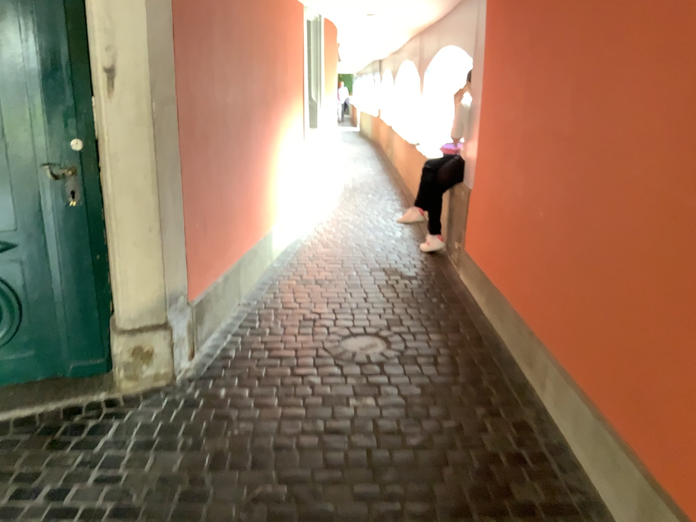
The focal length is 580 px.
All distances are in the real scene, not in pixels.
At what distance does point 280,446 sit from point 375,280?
6.82ft

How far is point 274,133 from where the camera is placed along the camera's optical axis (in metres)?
4.38

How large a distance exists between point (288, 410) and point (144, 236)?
0.96m

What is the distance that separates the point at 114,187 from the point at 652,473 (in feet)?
7.15

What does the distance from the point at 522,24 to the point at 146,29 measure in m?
1.82

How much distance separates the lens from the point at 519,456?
221 cm

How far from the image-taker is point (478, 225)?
3.82 m

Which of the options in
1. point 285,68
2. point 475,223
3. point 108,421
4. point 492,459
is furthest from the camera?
point 285,68

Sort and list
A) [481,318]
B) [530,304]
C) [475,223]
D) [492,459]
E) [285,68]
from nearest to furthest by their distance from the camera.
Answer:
[492,459], [530,304], [481,318], [475,223], [285,68]

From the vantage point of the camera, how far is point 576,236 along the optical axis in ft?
7.44

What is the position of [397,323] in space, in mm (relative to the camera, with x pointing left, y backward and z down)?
(-323, -3436, 367)

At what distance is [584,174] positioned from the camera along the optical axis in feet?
7.23

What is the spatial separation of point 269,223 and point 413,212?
3.92 feet

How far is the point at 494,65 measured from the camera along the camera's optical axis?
350 centimetres

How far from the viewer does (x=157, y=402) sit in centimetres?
257

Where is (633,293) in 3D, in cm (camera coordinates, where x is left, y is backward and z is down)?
(-92, -184, 10)

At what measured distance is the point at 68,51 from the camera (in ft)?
7.54

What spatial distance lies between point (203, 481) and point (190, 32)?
190cm

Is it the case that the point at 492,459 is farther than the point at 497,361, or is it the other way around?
the point at 497,361

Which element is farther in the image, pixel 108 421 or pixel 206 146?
pixel 206 146

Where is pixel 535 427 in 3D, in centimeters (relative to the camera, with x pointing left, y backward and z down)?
(-80, -240, 68)

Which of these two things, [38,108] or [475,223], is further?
[475,223]

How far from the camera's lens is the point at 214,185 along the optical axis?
122 inches
